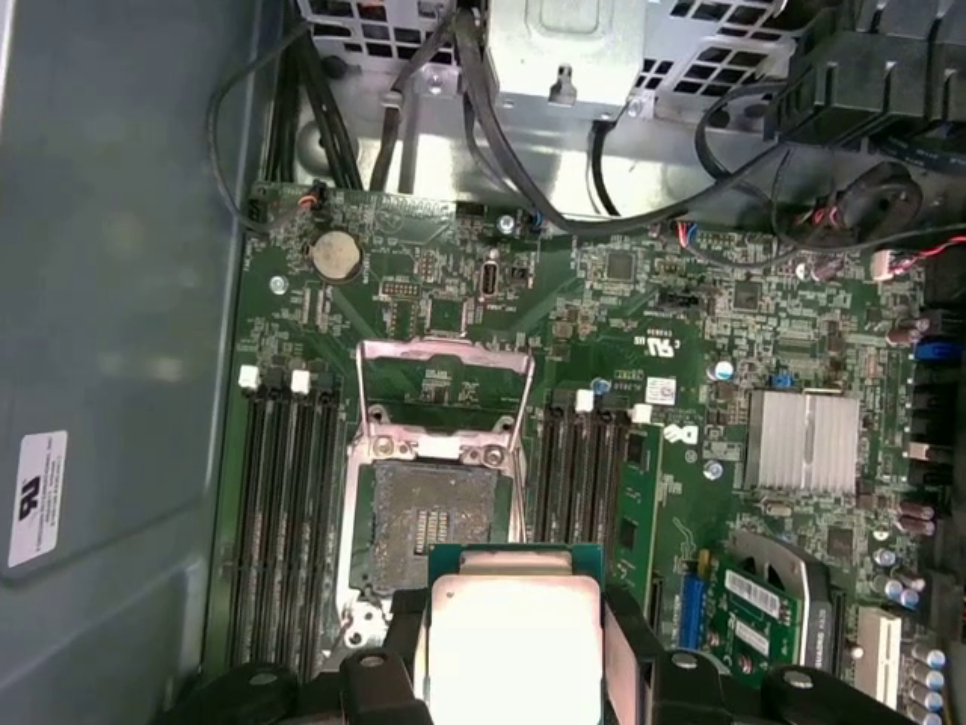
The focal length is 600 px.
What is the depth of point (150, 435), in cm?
19.2
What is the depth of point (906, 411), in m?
0.269
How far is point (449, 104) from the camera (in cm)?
27.6
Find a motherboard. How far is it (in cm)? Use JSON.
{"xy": [461, 373], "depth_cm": 25.8}
